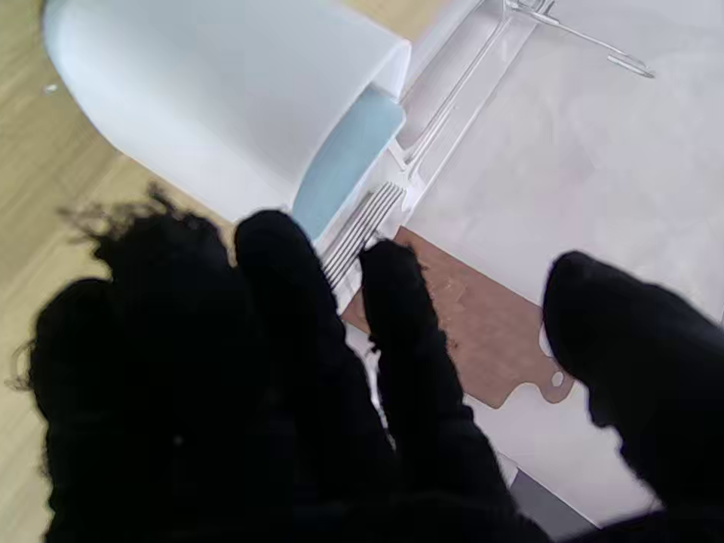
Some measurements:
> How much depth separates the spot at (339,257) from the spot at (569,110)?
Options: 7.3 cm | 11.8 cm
11.8 cm
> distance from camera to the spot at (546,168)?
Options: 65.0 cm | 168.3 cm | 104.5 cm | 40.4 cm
65.0 cm
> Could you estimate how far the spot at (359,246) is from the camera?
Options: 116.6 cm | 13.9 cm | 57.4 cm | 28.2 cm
57.4 cm
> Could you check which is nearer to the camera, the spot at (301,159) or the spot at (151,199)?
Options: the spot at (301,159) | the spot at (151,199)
the spot at (301,159)
